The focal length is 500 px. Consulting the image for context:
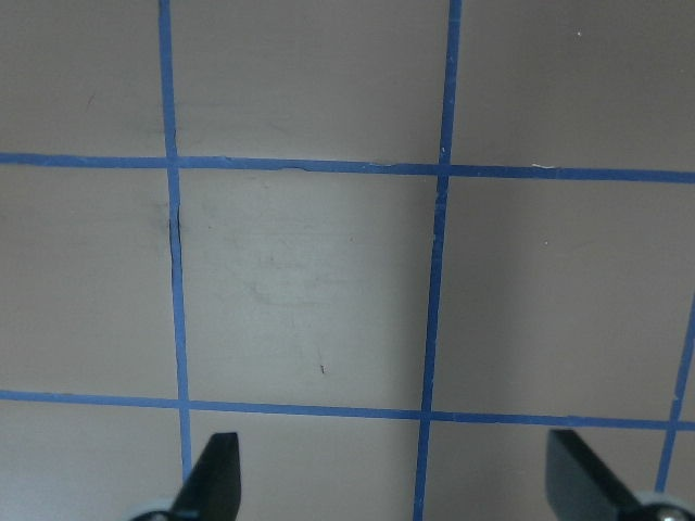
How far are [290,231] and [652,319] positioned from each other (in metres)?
0.34

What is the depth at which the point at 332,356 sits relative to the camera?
1.587 feet

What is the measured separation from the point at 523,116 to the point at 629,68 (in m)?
0.09

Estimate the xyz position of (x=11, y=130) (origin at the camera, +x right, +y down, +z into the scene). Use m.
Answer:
(-0.304, -0.115, 0.446)

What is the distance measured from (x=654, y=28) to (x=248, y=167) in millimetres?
357

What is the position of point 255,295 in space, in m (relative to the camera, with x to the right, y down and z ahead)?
(-0.091, 0.034, 0.473)

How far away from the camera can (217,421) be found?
1.655ft

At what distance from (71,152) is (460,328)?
0.39 meters

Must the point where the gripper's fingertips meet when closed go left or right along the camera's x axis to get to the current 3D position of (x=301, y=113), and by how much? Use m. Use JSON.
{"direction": "left", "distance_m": 0.056}

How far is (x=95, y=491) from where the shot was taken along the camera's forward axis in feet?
1.74

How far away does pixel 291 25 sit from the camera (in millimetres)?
417

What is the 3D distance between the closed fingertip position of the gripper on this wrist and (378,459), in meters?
0.38

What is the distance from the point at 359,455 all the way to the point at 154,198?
1.048 ft

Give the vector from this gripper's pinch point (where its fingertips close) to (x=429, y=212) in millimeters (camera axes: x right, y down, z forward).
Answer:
(57, -101, 288)

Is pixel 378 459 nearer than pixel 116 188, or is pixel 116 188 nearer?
pixel 116 188

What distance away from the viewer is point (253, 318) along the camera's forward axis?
478mm

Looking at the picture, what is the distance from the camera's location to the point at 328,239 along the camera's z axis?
458mm

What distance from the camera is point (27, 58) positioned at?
43.1 centimetres

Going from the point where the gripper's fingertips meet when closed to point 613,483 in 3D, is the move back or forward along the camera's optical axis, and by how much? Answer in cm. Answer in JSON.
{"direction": "back", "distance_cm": 4.6}

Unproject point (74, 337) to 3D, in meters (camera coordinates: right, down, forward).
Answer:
(-0.271, 0.076, 0.489)

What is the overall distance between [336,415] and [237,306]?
14.6 cm

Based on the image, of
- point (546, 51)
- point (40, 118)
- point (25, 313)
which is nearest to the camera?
point (546, 51)

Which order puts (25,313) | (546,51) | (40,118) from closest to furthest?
1. (546,51)
2. (40,118)
3. (25,313)

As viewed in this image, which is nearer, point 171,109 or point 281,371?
point 171,109

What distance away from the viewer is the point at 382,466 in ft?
1.67

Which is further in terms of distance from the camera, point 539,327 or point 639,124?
point 539,327

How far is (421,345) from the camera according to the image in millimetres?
478
